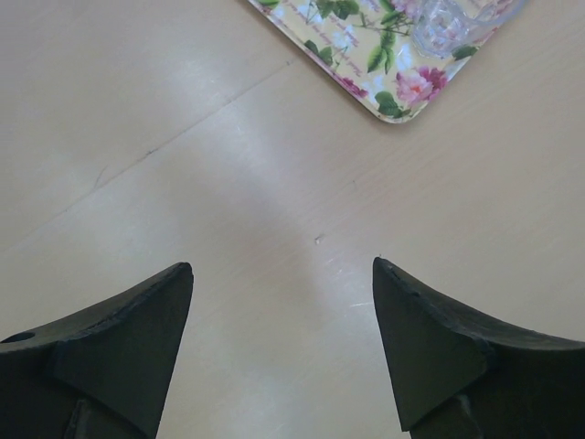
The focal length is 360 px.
The gripper's remaining advance to be level with the floral tray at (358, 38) is 23.7 cm.
Projected onto the approach axis, the distance from the fingertips to the small tumbler comes to 24.8 cm.
The TCP must translate sideways to align with the floral tray, by 6.2 cm right.
To reach the small tumbler, the hand has to go right.
